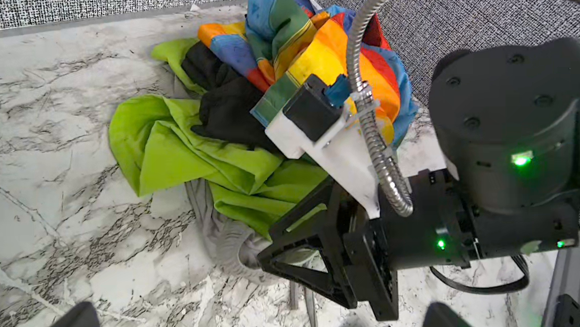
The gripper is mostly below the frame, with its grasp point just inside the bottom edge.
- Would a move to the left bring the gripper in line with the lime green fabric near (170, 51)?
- yes
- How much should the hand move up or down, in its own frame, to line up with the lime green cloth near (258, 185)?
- down by 0.116 m
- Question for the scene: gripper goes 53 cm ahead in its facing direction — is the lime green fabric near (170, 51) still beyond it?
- no
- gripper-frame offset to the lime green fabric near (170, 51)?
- left by 0.117 m / down by 0.038 m / forward by 0.405 m
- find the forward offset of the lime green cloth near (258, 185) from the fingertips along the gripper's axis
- 0.219 m
